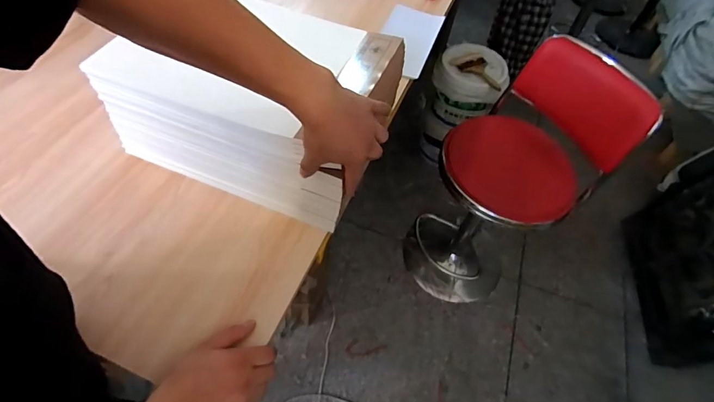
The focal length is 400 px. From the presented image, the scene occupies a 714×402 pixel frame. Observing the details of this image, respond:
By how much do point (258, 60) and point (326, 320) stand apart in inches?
44.68

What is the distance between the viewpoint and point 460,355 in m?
1.32

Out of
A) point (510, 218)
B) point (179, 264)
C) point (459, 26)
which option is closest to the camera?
point (179, 264)

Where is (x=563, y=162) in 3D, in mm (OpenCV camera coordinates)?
(527, -98, 1016)

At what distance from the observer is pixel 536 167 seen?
3.319 feet

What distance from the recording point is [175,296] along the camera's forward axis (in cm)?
55.1

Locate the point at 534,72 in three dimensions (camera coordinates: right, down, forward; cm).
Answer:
(46.9, -33.8, 105.1)

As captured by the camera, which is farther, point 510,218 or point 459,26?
point 459,26

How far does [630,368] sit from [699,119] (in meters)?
1.30

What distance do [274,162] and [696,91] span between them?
87.16 inches

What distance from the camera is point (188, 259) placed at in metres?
0.58

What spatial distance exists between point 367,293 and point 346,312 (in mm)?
125

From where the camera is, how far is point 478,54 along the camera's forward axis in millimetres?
1443

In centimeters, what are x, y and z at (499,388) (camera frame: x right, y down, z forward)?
(44.6, 58.5, 124.3)

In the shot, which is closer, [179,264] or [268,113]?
[268,113]

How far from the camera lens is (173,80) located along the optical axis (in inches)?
20.53

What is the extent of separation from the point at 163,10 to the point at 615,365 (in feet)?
5.26

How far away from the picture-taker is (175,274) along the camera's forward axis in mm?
572

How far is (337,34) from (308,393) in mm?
1024

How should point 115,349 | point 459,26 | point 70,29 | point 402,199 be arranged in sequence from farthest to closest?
point 459,26 → point 402,199 → point 70,29 → point 115,349

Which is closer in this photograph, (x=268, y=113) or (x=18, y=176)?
(x=268, y=113)

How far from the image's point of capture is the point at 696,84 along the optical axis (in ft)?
6.08

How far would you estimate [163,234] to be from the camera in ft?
1.99
